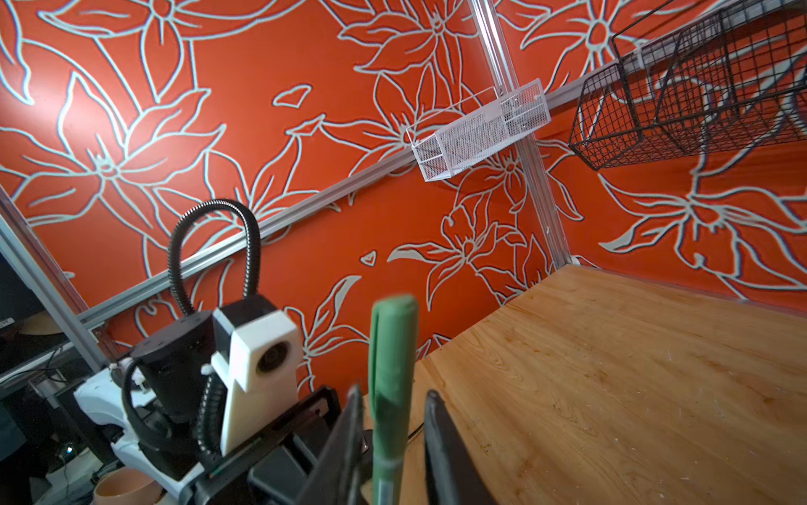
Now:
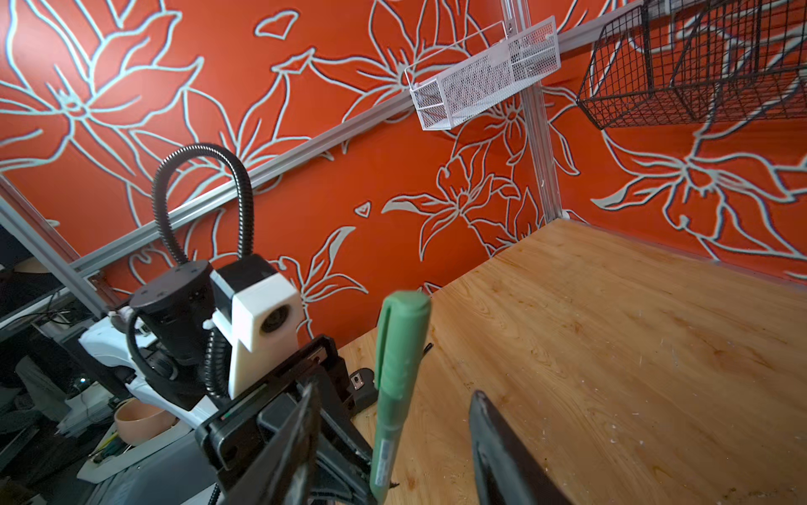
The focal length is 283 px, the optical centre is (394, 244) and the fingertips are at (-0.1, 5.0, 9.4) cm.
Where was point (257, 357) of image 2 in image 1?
[252, 400]
